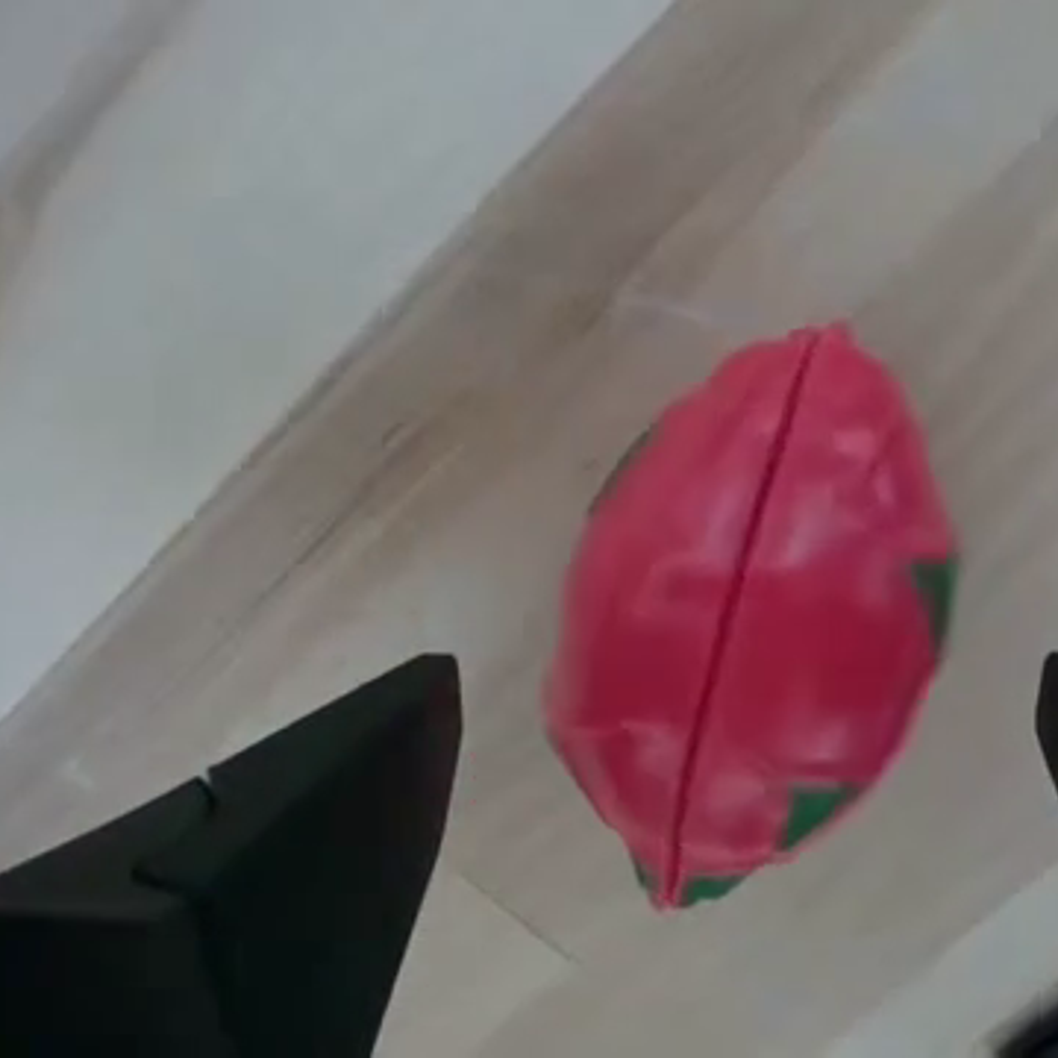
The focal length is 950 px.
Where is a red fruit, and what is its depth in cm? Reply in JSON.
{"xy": [765, 559], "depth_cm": 9.8}
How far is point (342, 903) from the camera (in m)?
0.077
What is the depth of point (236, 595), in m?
0.142
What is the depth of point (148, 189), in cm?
12.6
